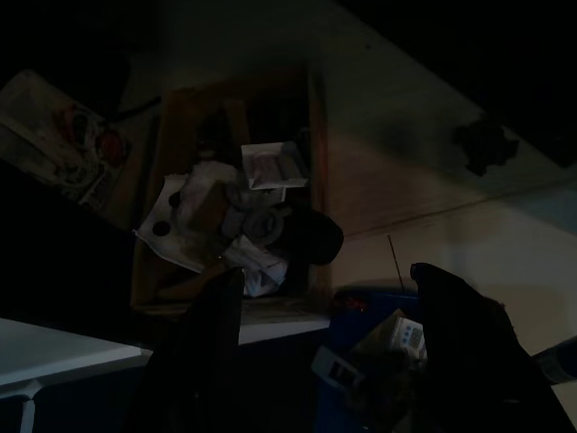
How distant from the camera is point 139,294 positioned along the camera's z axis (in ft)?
2.04

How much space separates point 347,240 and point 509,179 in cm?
29.1

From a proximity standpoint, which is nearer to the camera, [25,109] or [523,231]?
[523,231]

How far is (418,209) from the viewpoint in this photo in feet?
2.33

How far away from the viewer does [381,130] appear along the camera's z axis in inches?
31.52

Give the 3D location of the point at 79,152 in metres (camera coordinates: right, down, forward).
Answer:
(-0.446, -0.136, 0.870)

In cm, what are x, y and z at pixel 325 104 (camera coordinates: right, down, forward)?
(7.8, -23.8, 85.9)

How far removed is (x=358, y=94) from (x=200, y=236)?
1.518 ft

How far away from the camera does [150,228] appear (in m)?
0.66

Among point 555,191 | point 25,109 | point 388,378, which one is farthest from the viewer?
point 25,109

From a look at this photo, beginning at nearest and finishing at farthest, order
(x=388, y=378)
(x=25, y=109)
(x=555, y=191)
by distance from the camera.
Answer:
(x=388, y=378)
(x=555, y=191)
(x=25, y=109)

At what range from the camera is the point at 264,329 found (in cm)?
71.0

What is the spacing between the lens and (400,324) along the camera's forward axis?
23.84 inches

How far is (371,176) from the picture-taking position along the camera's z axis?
76.7 cm

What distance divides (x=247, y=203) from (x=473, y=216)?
1.227ft

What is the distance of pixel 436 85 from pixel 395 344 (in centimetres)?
51.3

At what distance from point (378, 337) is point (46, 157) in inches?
29.05

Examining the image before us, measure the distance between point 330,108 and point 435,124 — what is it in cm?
21.6

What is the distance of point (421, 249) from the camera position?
679mm

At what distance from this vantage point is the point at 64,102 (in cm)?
87.5

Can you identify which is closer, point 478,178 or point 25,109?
point 478,178

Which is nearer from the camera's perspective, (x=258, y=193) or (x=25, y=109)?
(x=258, y=193)

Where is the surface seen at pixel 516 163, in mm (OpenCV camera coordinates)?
(387, -89, 683)
